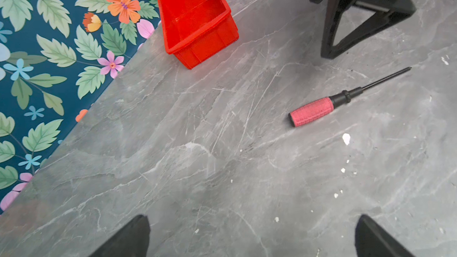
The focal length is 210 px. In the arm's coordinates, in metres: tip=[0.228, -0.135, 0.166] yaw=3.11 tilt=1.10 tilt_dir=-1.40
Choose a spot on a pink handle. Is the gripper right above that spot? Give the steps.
Pink handle: at (316, 109)
Going straight down, the gripper lands at: (315, 241)
Error right in the picture ≈ 0.026 m
Error up in the picture ≈ 0.134 m
Picture right, in the arm's axes = (cos(yaw), sin(yaw)) = (cos(3.11), sin(3.11)) = (-1.000, 0.032)
Picture up, in the arm's axes = (-sin(yaw), cos(yaw)) = (-0.032, -1.000)
Move = error right × picture right + error up × picture up = 0.026 × (-1.000, 0.032) + 0.134 × (-0.032, -1.000) = (-0.030, -0.133) m
New position = tip + move = (0.228, -0.135) + (-0.030, -0.133) = (0.198, -0.268) m
Distance to move = √((-0.030)² + (-0.133)²) = 0.136 m
Lined up (within 0.02 m)? 0.136 ≥ 0.02, so no
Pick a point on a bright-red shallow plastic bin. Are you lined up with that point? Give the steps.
Bright-red shallow plastic bin: at (203, 35)
Going straight down, the gripper lands at: (315, 241)
Error right in the picture ≈ -0.138 m
Error up in the picture ≈ 0.292 m
Picture right, in the arm's axes = (cos(yaw), sin(yaw)) = (cos(3.11), sin(3.11)) = (-1.000, 0.032)
Picture up, in the arm's axes = (-sin(yaw), cos(yaw)) = (-0.032, -1.000)
Move = error right × picture right + error up × picture up = -0.138 × (-1.000, 0.032) + 0.292 × (-0.032, -1.000) = (0.129, -0.296) m
New position = tip + move = (0.228, -0.135) + (0.129, -0.296) = (0.357, -0.431) m
Distance to move = √(0.129² + (-0.296)²) = 0.323 m
Lined up (within 0.02 m)? 0.323 ≥ 0.02, so no
